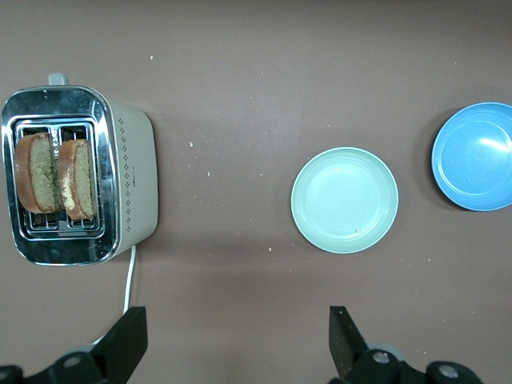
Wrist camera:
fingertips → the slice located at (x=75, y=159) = 32.1 cm
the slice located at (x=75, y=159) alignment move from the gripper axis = left: 21.5 cm and up: 8.7 cm
